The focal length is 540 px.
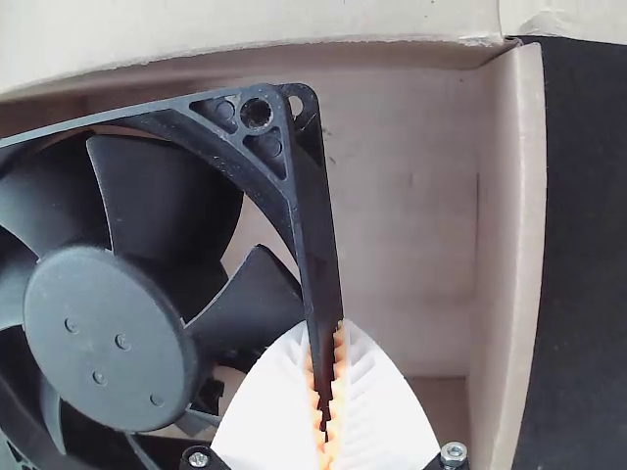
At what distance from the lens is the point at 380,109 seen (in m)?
0.19

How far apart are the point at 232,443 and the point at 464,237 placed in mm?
126

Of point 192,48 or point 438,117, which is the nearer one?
point 192,48

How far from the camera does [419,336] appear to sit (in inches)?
8.31

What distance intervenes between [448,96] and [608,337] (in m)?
0.12

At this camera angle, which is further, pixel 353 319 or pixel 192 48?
pixel 353 319

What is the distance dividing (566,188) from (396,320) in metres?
0.09

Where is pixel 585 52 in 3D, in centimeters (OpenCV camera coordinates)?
(10.0, -7.4, 16.8)

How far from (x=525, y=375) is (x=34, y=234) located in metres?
0.13

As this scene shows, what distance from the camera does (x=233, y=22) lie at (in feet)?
0.34

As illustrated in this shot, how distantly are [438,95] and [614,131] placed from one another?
72 mm

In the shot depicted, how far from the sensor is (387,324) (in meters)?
0.21

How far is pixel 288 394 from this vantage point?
11.8 centimetres

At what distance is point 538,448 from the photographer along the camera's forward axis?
21.3cm

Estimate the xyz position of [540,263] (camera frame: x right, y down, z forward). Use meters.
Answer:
(0.047, 0.004, 0.108)

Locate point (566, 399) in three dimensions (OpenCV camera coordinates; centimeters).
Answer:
(10.7, 6.7, 20.4)

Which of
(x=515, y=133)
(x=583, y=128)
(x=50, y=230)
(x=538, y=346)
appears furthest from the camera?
(x=538, y=346)

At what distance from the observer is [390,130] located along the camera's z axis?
193 mm

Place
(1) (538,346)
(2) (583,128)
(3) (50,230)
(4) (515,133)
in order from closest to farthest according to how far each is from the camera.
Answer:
(4) (515,133), (3) (50,230), (2) (583,128), (1) (538,346)

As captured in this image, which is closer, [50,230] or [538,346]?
[50,230]

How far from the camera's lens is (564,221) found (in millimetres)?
187

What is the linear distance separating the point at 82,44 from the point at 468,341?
17.4cm

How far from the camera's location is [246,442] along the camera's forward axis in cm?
10.4
